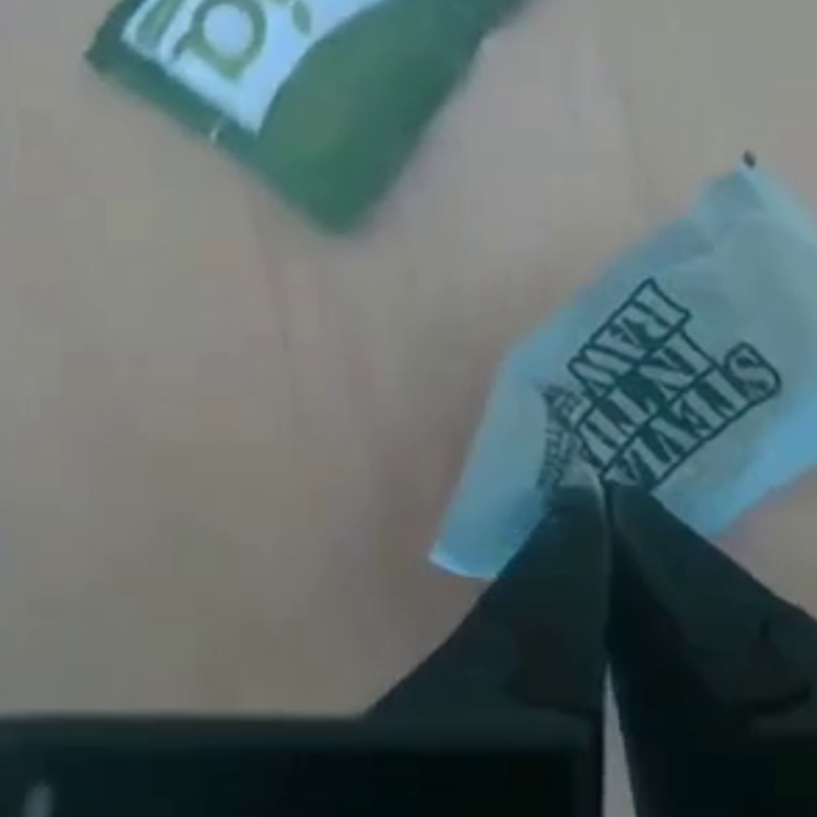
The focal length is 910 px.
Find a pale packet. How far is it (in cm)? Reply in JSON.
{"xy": [704, 380], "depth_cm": 9.9}
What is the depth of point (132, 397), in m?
0.10
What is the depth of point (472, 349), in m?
0.10
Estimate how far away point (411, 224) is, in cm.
9.6
